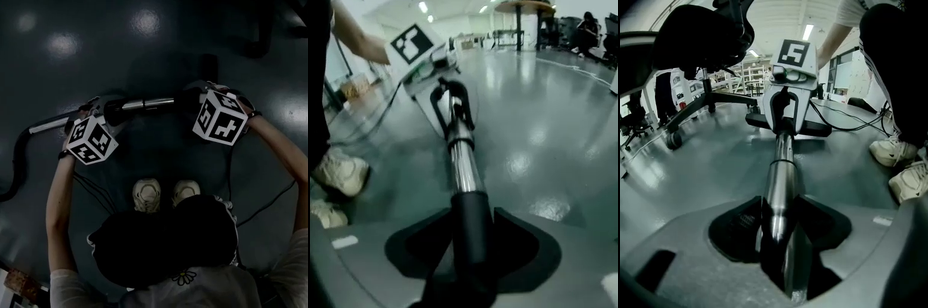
The surface at x=406, y=67 — depth? Use cm. Leave out the unit.
Answer:
14.3
Tell me the distance from the viewpoint to the surface at x=465, y=87. Use cm. Leave out the unit.
Answer:
19.3
Tell me the distance from the viewpoint to the surface at x=426, y=88. Use cm. Leave out the unit.
Answer:
18.6
Distance between the surface at x=567, y=159 and the surface at x=437, y=72 please
Use cm. Leave out the unit.
Answer:
29.5
Give me the range from the camera to the surface at x=471, y=90. Use cm. Leave out the unit.
Answer:
19.2
What's the camera's distance to the surface at x=566, y=148? Use cm. Leave out the unit.
Answer:
18.7
